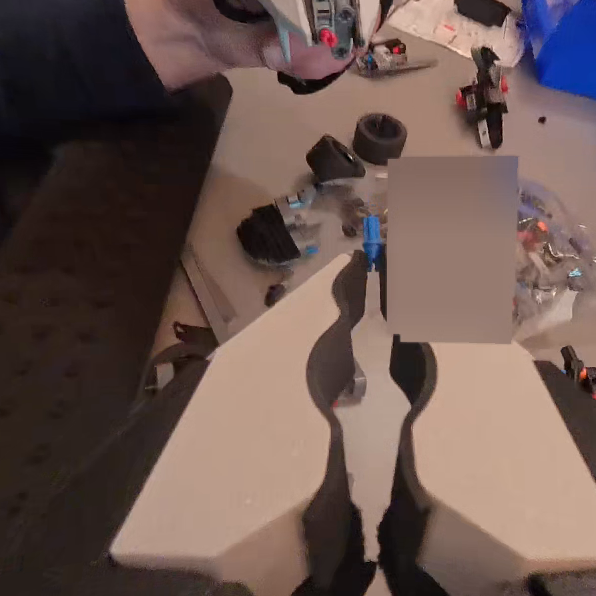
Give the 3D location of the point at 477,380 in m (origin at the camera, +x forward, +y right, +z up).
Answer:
(0.087, 0.031, -0.014)

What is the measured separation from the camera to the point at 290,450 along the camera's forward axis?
78mm

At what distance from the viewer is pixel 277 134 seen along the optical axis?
46.0 centimetres

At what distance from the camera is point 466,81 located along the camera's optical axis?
0.556 meters

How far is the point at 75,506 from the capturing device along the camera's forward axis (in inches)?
2.88

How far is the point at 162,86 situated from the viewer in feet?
1.306

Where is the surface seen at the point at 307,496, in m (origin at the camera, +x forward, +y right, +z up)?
(0.070, 0.002, -0.026)

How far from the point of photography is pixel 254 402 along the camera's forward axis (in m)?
0.087

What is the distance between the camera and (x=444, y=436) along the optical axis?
77 millimetres

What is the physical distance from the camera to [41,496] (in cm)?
24.9

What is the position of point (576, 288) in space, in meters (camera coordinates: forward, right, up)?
(0.341, 0.191, 0.007)

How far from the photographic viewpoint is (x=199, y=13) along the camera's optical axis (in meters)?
0.335
